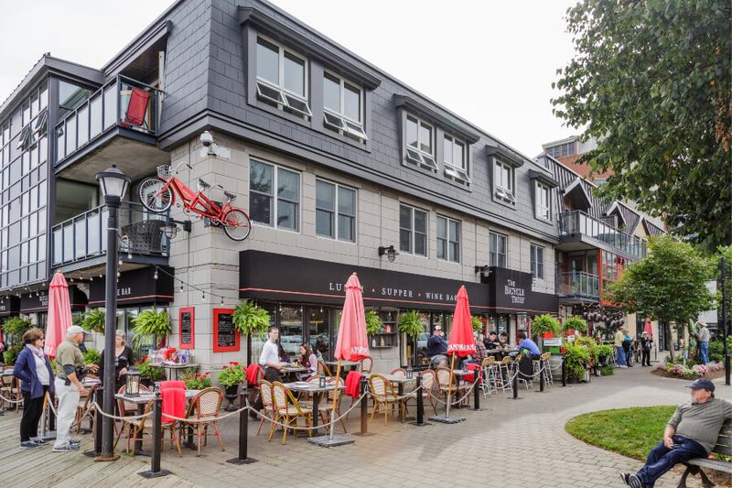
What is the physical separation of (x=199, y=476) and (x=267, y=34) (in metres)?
11.0

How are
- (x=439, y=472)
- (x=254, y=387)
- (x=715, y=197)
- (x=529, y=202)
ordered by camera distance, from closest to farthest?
(x=439, y=472) → (x=715, y=197) → (x=254, y=387) → (x=529, y=202)

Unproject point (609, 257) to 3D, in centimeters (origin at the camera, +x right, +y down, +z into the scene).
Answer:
(1449, 82, 3397)

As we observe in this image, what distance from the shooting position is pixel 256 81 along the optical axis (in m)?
14.2

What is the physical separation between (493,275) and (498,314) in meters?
1.87

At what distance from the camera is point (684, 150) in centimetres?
920

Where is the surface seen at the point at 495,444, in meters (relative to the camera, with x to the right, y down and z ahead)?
(2.11, 3.27, 9.34)

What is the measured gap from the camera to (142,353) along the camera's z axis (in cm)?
1527

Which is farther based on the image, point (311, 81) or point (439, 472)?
point (311, 81)

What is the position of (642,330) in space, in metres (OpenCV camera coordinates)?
(19.30, 6.00, 39.88)

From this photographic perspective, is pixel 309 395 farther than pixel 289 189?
No

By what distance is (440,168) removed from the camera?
2088 centimetres

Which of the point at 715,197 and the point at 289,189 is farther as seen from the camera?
the point at 289,189

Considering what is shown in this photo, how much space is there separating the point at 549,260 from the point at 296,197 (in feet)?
58.8

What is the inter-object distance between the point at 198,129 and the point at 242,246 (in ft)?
9.61

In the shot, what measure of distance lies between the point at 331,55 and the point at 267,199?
181 inches

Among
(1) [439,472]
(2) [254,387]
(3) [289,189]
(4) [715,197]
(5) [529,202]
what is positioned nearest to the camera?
(1) [439,472]

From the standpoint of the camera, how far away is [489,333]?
20703mm

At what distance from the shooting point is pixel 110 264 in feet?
28.2

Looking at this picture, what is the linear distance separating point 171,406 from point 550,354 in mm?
13238

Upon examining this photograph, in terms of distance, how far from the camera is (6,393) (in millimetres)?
13977

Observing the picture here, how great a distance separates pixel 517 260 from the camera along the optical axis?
85.2 ft

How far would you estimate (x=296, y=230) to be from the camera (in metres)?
15.4
